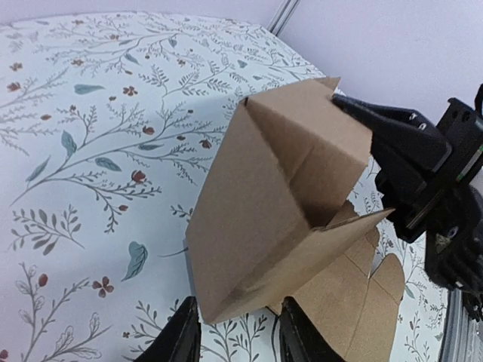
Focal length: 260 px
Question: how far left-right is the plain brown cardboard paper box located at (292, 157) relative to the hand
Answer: right 2.1 cm

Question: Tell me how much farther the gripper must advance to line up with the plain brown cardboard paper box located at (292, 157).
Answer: 3.4 cm

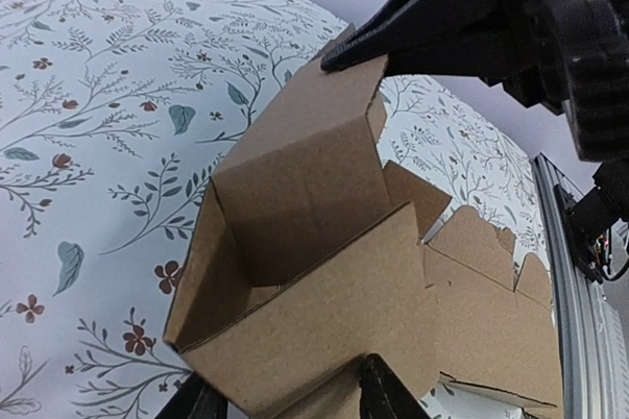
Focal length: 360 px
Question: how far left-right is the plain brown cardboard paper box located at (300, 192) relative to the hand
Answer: right 0.2 cm

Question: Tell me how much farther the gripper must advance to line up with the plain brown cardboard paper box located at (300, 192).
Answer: 3.2 cm

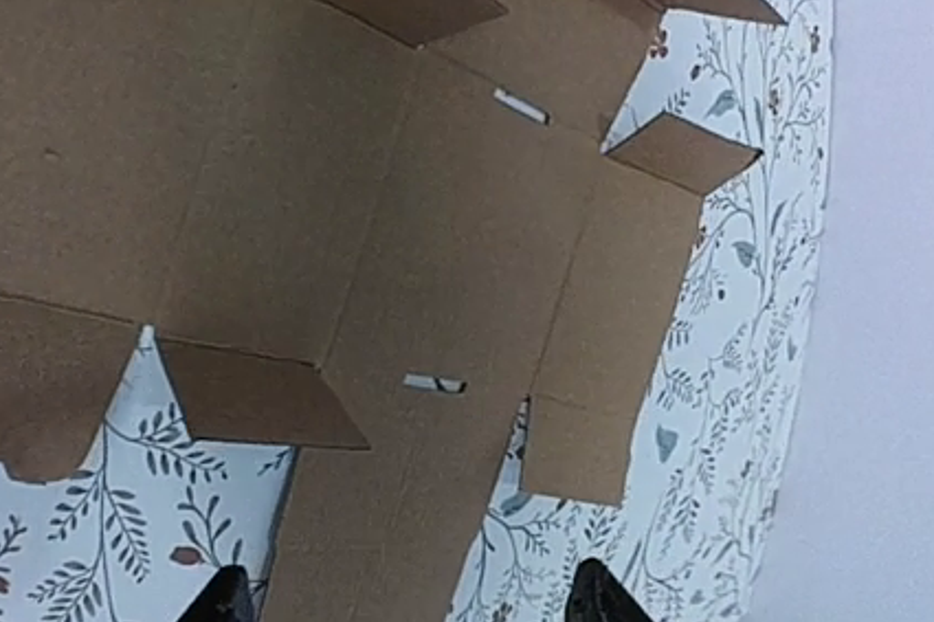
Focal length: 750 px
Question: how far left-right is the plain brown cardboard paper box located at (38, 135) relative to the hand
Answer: left 9.1 cm

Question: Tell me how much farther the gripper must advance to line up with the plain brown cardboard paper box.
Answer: 10.1 cm

